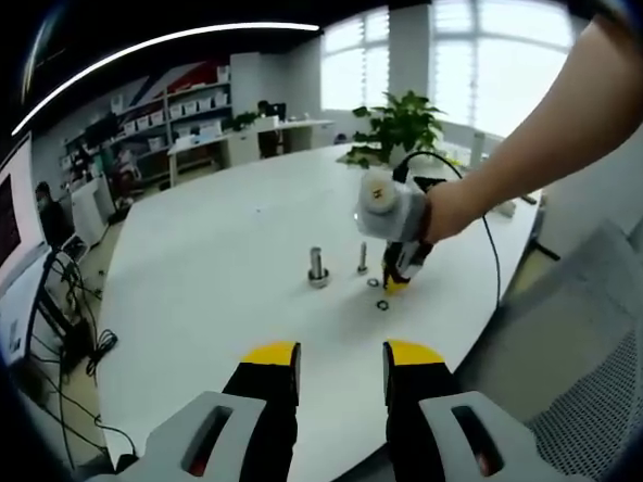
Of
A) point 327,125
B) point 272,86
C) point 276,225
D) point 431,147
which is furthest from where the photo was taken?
point 272,86

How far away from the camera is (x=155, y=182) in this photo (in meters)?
3.990

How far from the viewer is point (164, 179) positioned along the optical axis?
4.095m

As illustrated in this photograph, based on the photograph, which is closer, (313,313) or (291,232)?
(313,313)

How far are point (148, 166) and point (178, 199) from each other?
4800 mm

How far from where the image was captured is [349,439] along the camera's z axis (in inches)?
6.96

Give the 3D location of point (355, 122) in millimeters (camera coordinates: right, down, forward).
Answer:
(547, -1997, 3469)

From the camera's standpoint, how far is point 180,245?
504 millimetres

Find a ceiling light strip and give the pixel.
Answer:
(160, 40)

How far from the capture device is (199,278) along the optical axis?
40.6 cm

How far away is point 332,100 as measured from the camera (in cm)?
371.7

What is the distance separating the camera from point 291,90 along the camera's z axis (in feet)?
15.333

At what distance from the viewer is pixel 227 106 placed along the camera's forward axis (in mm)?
4316

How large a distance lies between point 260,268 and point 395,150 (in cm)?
79.9

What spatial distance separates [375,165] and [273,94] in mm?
5101

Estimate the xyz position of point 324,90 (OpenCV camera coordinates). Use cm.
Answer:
(0.4, -293.0, 380.4)

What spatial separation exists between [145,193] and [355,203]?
4547 millimetres

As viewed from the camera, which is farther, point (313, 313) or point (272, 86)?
point (272, 86)
